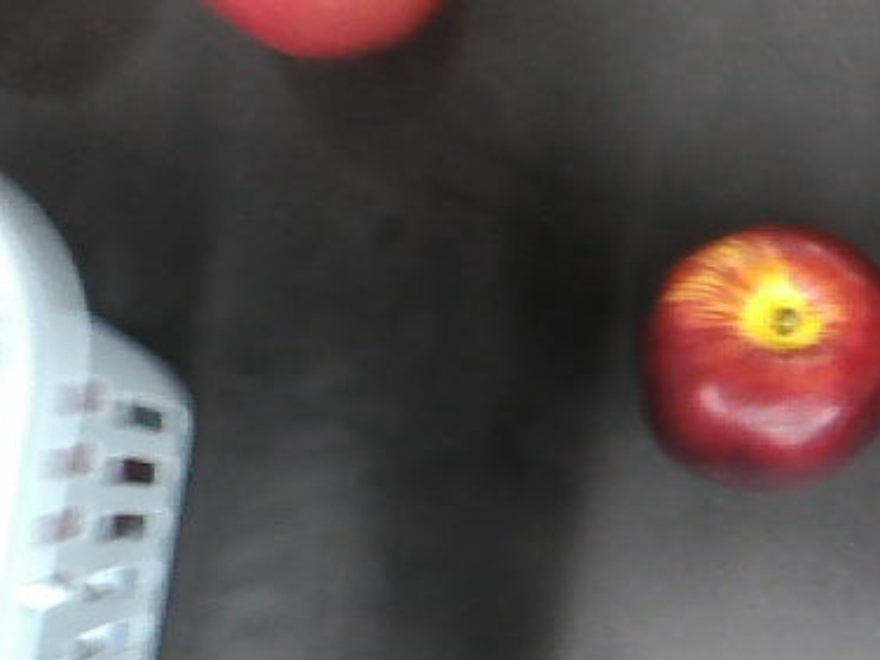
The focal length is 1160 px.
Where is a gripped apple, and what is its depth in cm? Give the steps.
Location: (778, 335)
Edges: (775, 228), (775, 485)
Size in the image = 485 − 228 = 257 px
True size ≈ 7.0 cm
Depth = focal length × true size ÷ size in the image = 1160 × 7.0 ÷ 257 = 31.6 cm
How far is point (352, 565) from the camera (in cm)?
39.1
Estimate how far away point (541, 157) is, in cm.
39.8
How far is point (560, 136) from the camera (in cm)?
39.8
